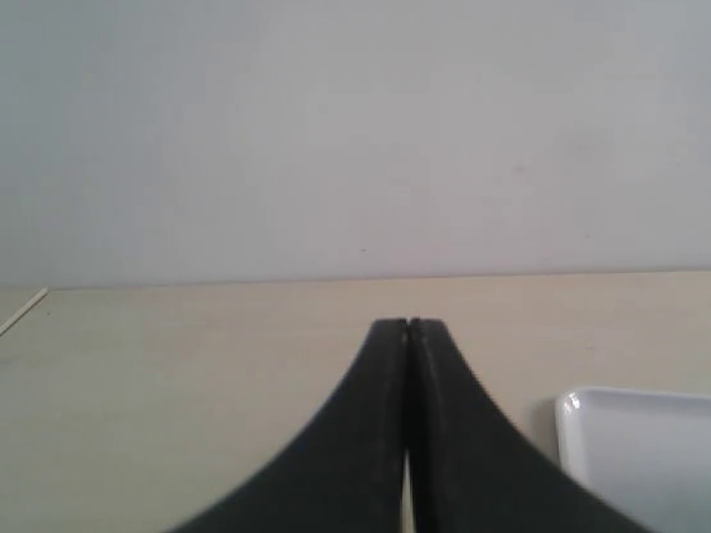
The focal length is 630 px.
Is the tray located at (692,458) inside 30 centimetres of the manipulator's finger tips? No.
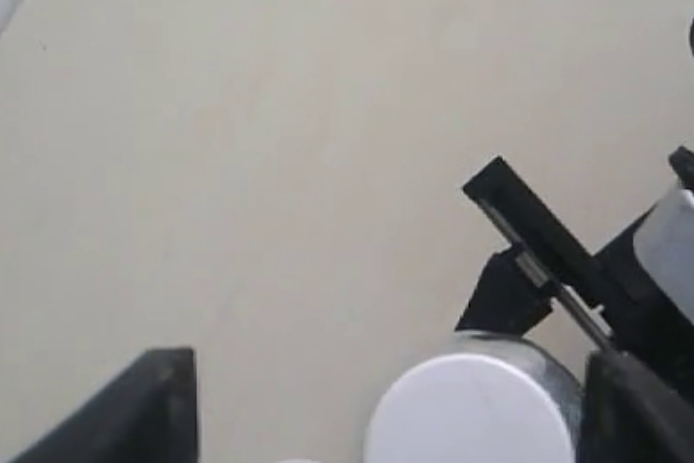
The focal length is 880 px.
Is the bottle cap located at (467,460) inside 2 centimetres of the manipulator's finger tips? No.
